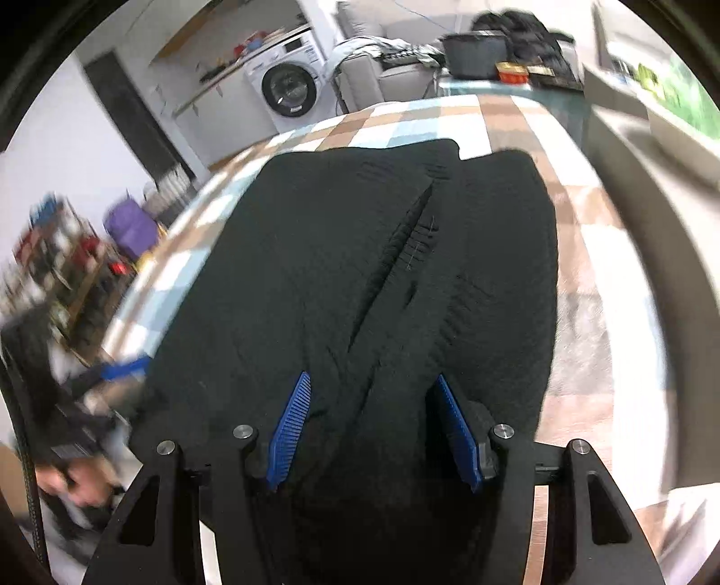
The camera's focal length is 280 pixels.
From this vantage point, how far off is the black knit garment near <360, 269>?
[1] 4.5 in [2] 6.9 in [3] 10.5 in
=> 2
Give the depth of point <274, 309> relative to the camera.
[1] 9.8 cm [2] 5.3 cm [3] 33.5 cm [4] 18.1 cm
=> 4
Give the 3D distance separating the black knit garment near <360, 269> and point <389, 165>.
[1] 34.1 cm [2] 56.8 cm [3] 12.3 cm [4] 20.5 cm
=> 3
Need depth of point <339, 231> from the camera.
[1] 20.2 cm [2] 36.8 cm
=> 1
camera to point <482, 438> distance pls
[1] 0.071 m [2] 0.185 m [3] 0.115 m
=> 1
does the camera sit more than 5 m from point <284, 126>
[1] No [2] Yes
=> 1
